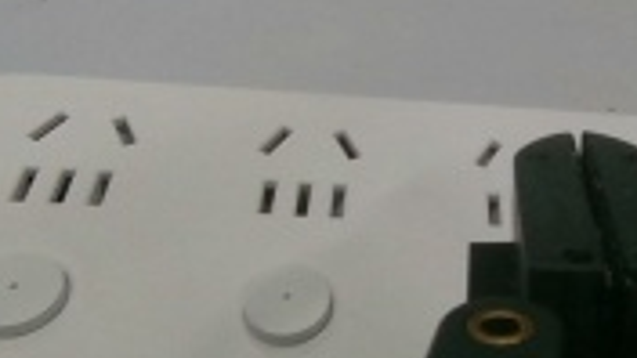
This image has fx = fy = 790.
Find the distance between the strip at (179, 247) and the camera. -> around 14.2 cm
Distance of point (99, 179) from camera < 7 cm? Write 1 for yes and 0 for no. -> 0
What's the distance from my viewpoint to point (323, 265)? -> around 13.9 cm
Which is nearest the camera out of point (63, 45) and point (258, 207)? -> point (258, 207)
What's the distance to point (226, 338) from the camera position? -> around 13.1 cm
